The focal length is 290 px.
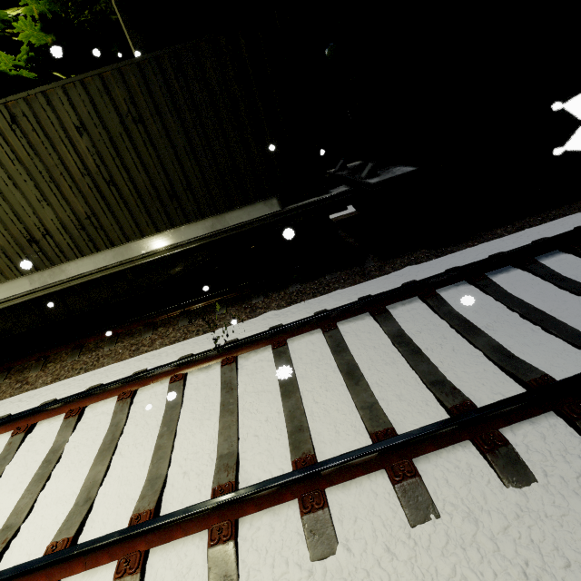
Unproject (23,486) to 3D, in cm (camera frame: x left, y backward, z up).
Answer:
(311, -338, -228)

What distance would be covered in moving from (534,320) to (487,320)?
0.46m

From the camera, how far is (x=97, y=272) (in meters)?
5.18

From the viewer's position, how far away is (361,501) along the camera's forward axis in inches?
91.0

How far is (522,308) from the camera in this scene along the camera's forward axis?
3.60 meters

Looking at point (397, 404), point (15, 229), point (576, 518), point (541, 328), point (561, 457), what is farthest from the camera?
point (15, 229)

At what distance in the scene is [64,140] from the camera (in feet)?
14.5

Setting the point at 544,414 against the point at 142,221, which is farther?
the point at 142,221

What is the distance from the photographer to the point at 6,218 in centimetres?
479

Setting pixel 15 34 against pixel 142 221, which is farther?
pixel 15 34

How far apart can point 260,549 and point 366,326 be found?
8.97 feet

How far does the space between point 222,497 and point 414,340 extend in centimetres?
269

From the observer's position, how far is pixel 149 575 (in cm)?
226

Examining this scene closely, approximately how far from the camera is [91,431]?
3826 mm

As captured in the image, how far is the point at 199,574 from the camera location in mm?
2188

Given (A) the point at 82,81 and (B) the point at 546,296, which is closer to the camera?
(B) the point at 546,296

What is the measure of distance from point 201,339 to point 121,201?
2725 millimetres

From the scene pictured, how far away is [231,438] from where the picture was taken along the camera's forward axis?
3123 millimetres

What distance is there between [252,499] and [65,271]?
5040 mm

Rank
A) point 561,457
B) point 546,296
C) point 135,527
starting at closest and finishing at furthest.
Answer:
point 561,457 < point 135,527 < point 546,296

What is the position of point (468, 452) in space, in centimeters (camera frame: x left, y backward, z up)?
(-147, -239, -133)

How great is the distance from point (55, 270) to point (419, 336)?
6072 millimetres

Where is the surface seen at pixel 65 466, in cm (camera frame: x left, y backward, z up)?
(266, -344, -208)
